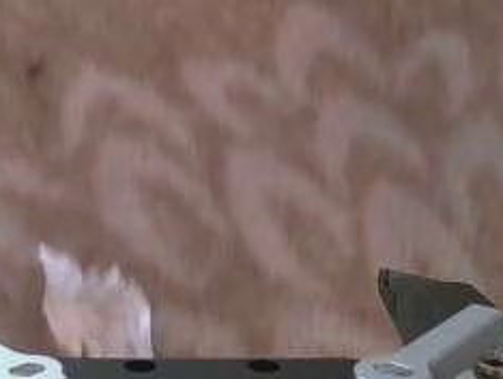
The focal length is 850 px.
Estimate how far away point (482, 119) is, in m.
0.328
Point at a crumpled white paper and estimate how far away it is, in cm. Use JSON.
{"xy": [91, 304], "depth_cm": 26.7}
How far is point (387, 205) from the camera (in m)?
0.302
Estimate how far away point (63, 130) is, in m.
0.314
